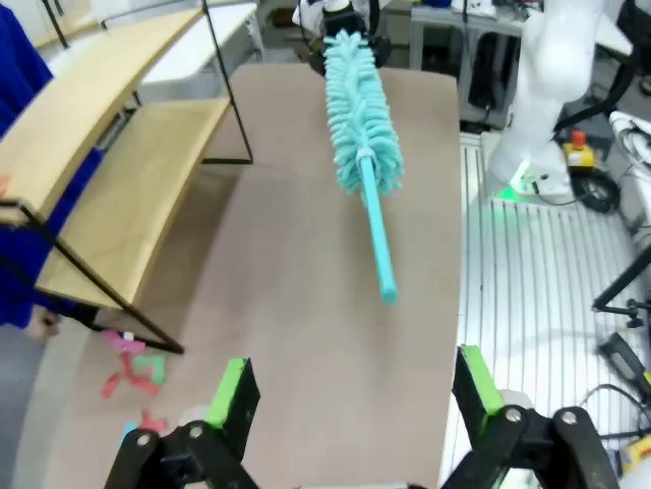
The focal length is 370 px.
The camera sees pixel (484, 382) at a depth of 4.4 in.
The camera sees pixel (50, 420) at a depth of 48.8 in.
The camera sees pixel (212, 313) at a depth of 21.9 in.
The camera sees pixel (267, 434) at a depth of 17.8 in.
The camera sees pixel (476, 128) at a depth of 82.2 in.
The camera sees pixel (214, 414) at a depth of 4.4 in.
